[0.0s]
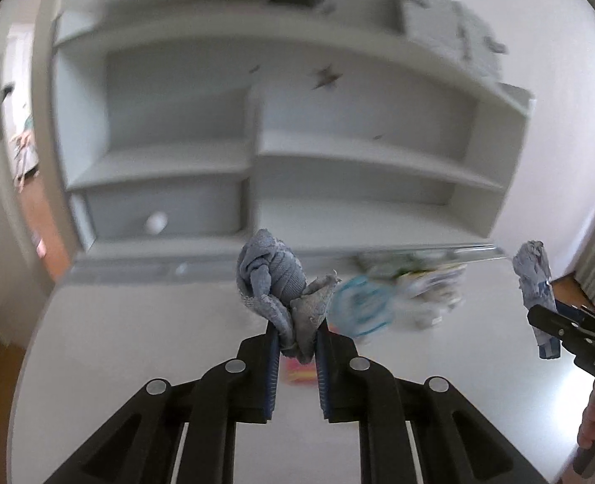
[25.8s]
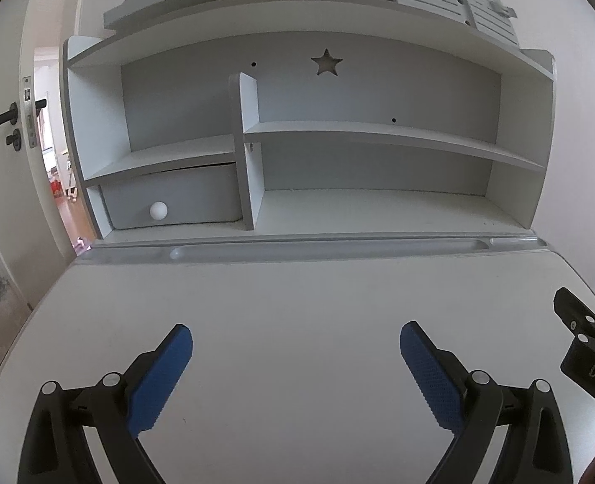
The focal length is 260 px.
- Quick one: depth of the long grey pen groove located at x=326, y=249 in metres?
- approx. 0.296 m
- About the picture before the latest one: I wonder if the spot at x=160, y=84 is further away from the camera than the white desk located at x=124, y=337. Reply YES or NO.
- YES
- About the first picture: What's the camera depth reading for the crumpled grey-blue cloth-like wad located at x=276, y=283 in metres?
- approx. 0.105 m
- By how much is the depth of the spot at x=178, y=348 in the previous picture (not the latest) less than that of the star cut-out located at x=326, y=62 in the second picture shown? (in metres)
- 0.143 m
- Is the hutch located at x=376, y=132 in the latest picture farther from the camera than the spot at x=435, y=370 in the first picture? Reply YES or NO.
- YES
